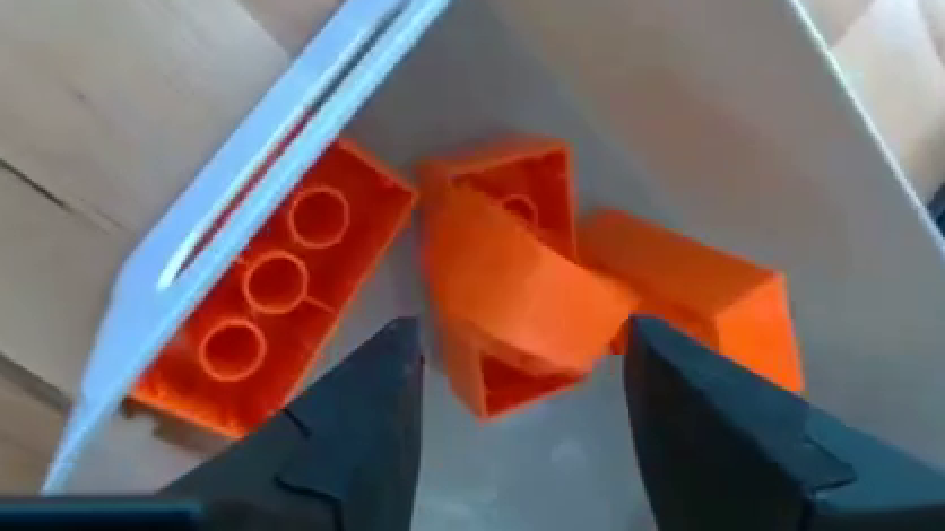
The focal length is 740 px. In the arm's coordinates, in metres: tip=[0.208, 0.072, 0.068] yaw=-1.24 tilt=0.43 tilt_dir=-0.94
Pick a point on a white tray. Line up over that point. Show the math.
White tray: pixel (697, 16)
Going straight down, the gripper lands at: (405, 252)
Offset right in the picture: about 0.049 m
Offset up in the picture: about 0.049 m
Picture right, in the arm's axes = (cos(yaw), sin(yaw)) = (cos(-1.24), sin(-1.24)) = (0.325, -0.946)
Picture up, in the arm's axes = (-sin(yaw), cos(yaw)) = (0.946, 0.325)
Move = offset right * picture right + offset up * picture up = 0.049 * (0.325, -0.946) + 0.049 * (0.946, 0.325) = (0.062, -0.030) m
New position = tip + move = (0.208, 0.072) + (0.062, -0.030) = (0.270, 0.042) m
Length of the move = sqrt(0.062^2 + (-0.030)^2) = 0.069 m
Lined up before moving (within 0.02 m)? 0.069 >= 0.02, so no
